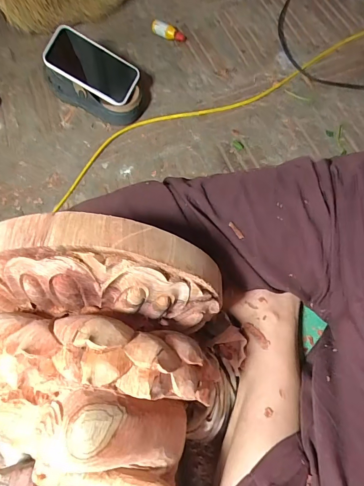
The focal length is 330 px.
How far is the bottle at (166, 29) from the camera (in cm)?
68.9
